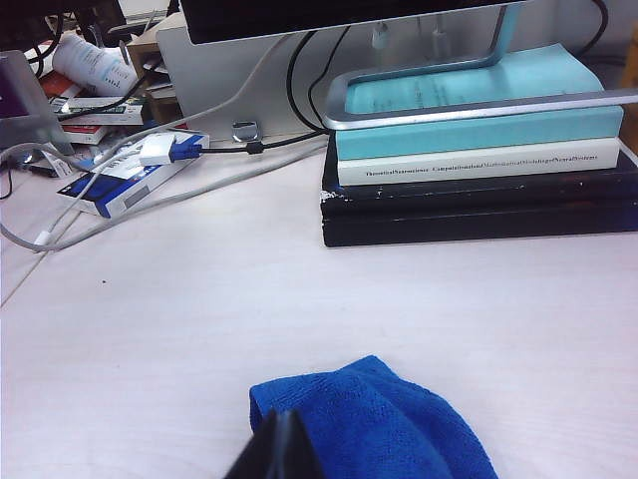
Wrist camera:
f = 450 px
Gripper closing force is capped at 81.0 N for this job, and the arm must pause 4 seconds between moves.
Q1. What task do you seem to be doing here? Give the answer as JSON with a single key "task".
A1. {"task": "picking up or moving a cloth on a desk, possibly to wipe it"}

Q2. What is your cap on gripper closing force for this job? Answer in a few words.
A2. 81.0 N

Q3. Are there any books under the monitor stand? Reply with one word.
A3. Yes

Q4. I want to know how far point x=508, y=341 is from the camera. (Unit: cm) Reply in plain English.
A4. About 33.6 centimetres.

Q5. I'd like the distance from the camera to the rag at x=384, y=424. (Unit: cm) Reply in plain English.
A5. That's 23.7 centimetres.

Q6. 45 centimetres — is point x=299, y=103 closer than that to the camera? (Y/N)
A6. N.

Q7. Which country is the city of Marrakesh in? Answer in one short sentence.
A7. Marrakesh is in Morocco.

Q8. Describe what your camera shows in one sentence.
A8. A blue cloth lies on a pale desk near the dark tip of a gripper, with a monitor stand resting on stacked books and a clutter of cables and boxes behind.

